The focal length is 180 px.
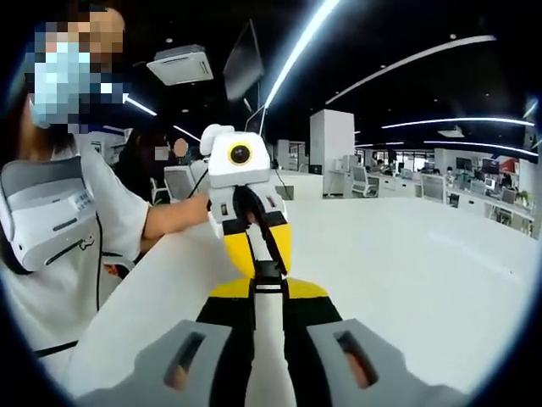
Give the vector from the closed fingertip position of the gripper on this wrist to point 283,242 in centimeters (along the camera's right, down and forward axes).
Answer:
(0.0, -1.9, 3.3)

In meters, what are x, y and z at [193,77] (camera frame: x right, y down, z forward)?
(-1.410, -2.308, 2.456)

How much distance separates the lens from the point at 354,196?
3.413m

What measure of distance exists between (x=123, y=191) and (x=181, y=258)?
0.207 m

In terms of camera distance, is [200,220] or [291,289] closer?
[291,289]

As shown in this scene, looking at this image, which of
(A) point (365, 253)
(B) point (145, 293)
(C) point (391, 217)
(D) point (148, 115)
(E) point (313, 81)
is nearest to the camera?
(B) point (145, 293)

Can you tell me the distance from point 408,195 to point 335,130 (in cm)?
330.3

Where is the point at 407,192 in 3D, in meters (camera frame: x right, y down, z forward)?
(2.008, -0.169, 2.053)

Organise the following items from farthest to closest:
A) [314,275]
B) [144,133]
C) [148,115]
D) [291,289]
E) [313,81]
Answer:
[148,115] → [313,81] → [144,133] → [314,275] → [291,289]

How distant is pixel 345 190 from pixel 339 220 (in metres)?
3.703

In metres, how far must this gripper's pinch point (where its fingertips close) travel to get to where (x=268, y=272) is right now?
0.019

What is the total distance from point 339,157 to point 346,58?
2.928 m

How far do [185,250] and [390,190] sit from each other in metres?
2.997

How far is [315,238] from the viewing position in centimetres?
34.3

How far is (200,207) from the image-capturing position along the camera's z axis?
0.348m

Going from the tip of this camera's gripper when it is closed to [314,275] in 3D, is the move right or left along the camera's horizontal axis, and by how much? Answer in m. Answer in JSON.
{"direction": "right", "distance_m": 0.047}

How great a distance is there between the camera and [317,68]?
270.9 centimetres

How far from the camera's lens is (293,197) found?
2172 millimetres

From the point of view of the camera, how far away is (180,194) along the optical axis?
147.0 cm

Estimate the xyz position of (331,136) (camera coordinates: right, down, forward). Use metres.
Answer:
(1.746, -1.931, 4.663)

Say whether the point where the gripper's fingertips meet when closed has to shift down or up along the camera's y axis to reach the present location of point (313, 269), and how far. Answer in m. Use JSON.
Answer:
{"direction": "down", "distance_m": 0.037}

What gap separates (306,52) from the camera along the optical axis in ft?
7.350

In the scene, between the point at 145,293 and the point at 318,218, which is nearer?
the point at 145,293

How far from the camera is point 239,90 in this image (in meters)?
0.899

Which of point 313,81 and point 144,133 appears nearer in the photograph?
point 144,133

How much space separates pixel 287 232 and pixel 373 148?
6314mm

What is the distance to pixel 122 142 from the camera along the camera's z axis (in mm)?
3898
